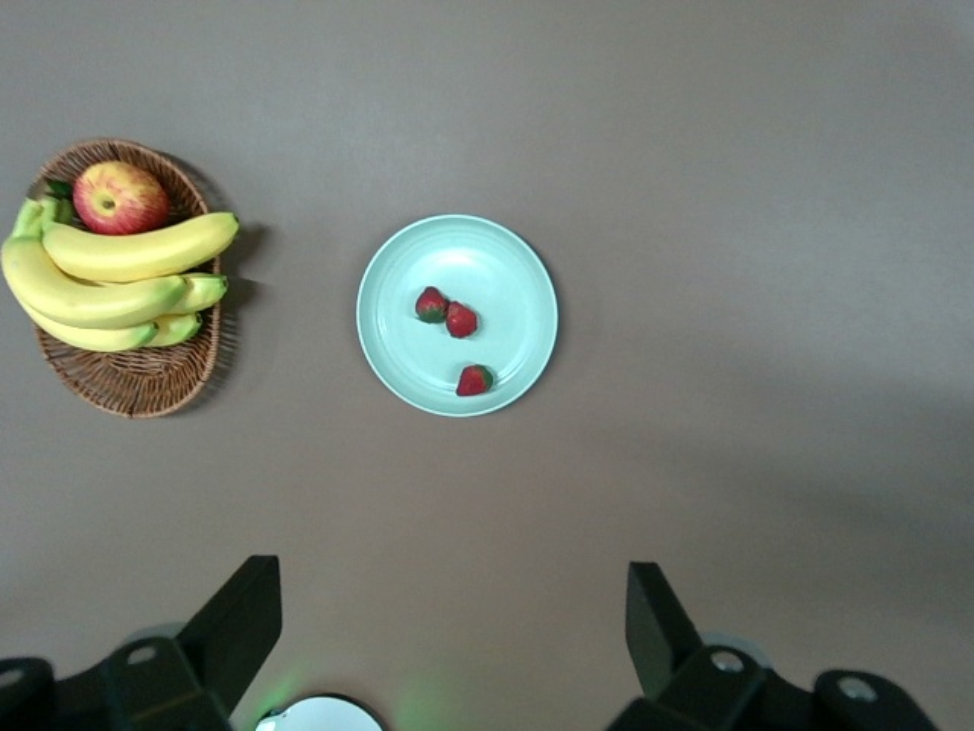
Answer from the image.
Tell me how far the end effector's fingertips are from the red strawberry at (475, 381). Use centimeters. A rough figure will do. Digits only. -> 43
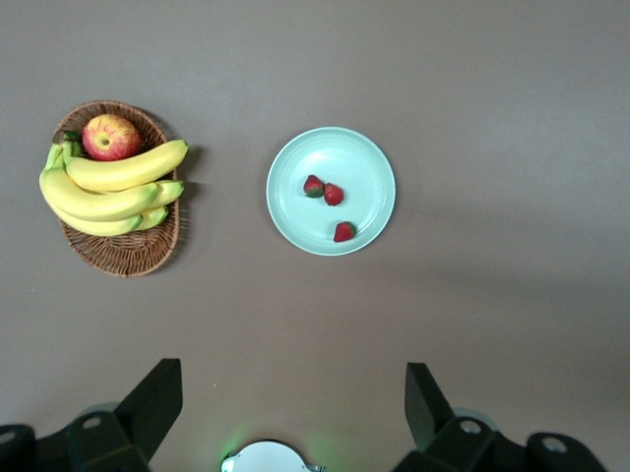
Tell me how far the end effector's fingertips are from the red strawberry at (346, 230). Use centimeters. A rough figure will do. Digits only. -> 44
